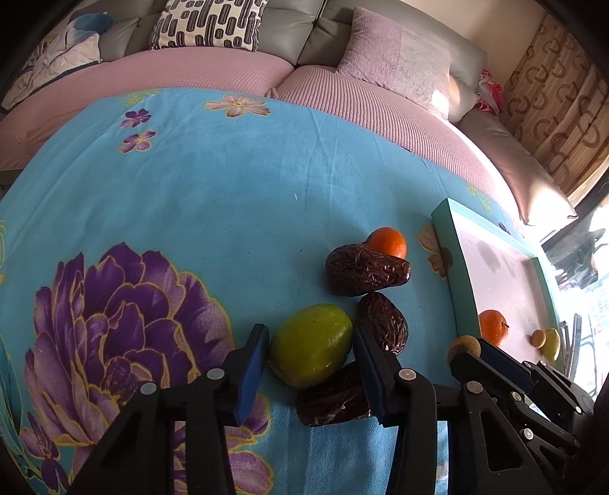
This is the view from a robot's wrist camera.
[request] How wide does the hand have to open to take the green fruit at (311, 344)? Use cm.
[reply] Roughly 4.8 centimeters.
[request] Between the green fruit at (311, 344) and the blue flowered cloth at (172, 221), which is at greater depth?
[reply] The blue flowered cloth.
